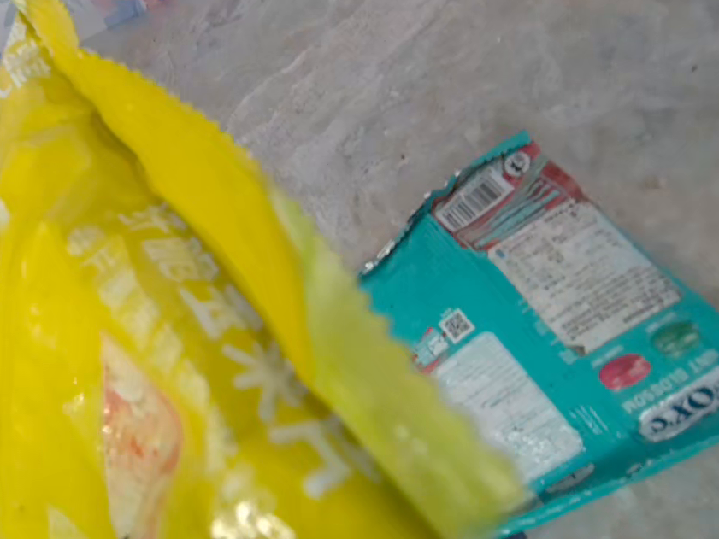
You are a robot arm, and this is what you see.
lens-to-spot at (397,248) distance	0.351 meters
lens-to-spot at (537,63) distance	0.372 meters
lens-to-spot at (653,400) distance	0.289 meters
